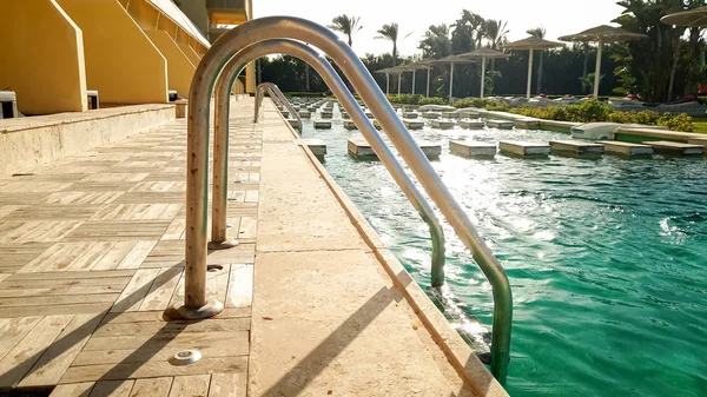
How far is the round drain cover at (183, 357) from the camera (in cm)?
156.6
